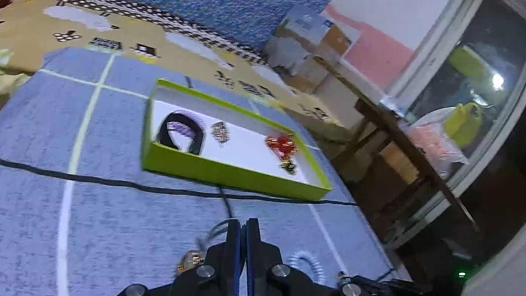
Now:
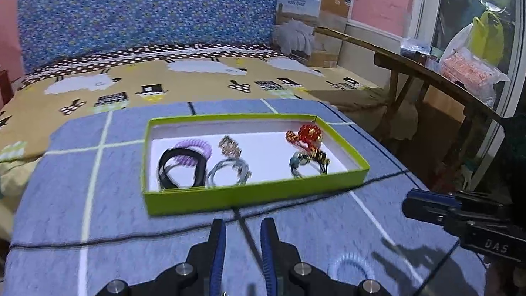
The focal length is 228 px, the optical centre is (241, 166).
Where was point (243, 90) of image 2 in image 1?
[227, 84]
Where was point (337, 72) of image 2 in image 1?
[311, 100]
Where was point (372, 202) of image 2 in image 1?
[325, 217]
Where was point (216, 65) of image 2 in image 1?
[207, 51]
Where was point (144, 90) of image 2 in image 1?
[138, 47]
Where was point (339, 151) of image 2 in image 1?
[308, 168]
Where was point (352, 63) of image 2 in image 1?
[328, 97]
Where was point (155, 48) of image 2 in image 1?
[157, 12]
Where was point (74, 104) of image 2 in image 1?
[69, 34]
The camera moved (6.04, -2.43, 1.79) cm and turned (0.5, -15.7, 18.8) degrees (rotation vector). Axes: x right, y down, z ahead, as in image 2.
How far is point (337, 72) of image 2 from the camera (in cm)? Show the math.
Match in image 1: (311, 100)
Lens distortion: too large to triangulate
Depth ≈ 122.6 cm
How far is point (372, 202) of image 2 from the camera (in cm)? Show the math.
Match in image 1: (325, 217)
Lens distortion: too large to triangulate
Depth ≈ 26.5 cm
